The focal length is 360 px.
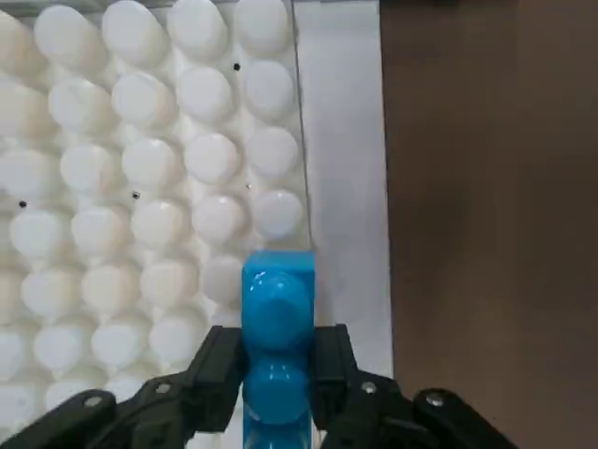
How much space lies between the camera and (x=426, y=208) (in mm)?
216

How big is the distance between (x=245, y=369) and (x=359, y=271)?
104mm

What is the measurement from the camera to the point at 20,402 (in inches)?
7.89

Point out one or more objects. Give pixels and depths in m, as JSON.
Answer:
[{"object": "blue block", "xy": [277, 313], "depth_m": 0.126}, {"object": "white baseplate", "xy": [122, 179], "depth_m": 0.190}]

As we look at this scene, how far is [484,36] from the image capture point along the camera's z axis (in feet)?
0.67

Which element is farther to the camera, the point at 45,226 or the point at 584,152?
the point at 584,152

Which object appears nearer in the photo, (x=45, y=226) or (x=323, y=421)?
(x=323, y=421)

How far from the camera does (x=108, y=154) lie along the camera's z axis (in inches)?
7.15

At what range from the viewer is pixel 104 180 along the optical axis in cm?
18.2

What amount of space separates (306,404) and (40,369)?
0.560ft

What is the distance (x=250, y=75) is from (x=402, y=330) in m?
0.17

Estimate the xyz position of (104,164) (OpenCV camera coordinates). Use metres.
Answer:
(-0.100, -0.032, 0.181)

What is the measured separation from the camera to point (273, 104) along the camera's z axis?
0.585ft

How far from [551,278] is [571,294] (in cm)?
1.8

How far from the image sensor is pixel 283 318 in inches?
4.97

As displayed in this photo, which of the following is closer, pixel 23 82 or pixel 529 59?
pixel 23 82

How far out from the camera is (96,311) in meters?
0.20

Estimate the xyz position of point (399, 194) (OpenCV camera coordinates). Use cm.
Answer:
(5.7, -2.0, 21.3)
